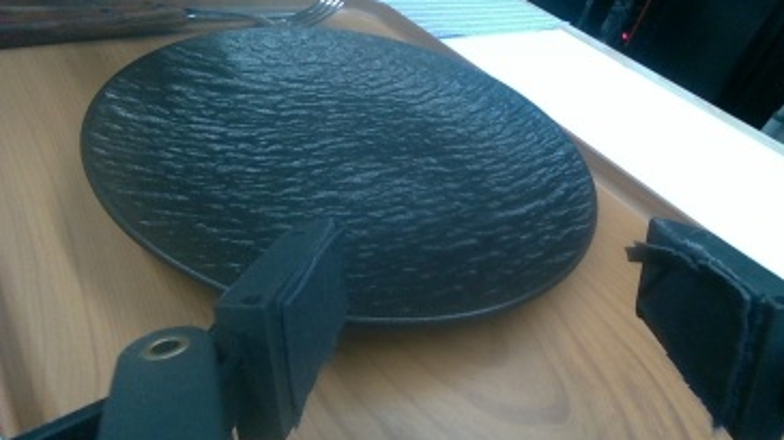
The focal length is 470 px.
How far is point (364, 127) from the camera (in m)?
0.226
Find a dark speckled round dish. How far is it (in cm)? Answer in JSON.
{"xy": [263, 129], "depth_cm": 20.3}
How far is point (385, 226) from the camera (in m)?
0.181
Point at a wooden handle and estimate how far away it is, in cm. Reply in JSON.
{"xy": [33, 26], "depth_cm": 23.3}
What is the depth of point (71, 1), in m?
0.254
